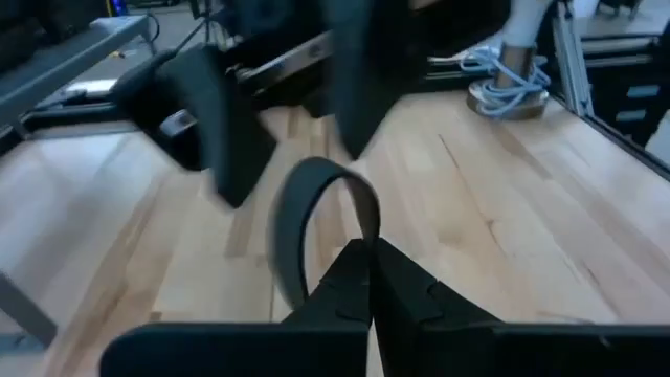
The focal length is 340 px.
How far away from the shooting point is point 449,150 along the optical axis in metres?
0.370

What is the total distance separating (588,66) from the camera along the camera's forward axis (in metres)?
0.480

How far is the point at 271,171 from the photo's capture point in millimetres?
361

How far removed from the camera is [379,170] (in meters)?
0.348

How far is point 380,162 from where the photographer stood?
0.358 m

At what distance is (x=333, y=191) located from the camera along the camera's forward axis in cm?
32.8

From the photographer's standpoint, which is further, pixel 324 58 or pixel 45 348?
pixel 45 348

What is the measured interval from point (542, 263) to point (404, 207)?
0.370ft

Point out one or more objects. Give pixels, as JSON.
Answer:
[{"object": "black ring", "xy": [313, 226]}]

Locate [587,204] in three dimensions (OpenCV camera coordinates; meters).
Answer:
(0.216, 0.011, 0.290)

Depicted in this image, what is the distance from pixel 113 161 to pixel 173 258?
7.82 inches

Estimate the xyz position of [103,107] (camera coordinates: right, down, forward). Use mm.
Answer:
(-334, -120, 478)

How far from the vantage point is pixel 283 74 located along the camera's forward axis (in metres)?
0.159

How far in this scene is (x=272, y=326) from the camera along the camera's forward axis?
36mm

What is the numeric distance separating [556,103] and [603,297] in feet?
1.004

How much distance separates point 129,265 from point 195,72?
0.205 m

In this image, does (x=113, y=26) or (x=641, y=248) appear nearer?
(x=641, y=248)

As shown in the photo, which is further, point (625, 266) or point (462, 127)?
point (462, 127)
